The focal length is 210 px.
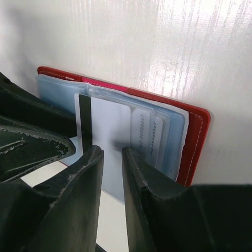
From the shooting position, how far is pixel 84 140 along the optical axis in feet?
0.566

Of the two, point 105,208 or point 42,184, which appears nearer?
point 42,184

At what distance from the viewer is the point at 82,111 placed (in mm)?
159

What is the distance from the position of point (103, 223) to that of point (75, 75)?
0.166 m

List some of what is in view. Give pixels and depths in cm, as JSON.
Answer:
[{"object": "pale grey-white credit card", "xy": [107, 118], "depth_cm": 14.7}]

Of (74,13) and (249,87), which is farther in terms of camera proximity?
(74,13)

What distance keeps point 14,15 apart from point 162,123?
16.2 centimetres

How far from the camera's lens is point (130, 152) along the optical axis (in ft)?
0.402

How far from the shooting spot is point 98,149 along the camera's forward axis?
12.8cm

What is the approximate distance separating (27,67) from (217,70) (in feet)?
0.550

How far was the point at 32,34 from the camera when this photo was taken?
0.169m

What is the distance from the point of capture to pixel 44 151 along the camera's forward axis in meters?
0.154

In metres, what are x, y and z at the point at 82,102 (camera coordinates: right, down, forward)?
(-0.033, -0.018, 0.154)

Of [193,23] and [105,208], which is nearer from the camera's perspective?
[193,23]

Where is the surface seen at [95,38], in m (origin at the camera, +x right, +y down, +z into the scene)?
(-0.020, -0.059, 0.135)

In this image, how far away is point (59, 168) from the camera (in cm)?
23.1

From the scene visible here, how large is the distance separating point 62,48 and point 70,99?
0.130 feet

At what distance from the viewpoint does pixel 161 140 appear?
13.0cm
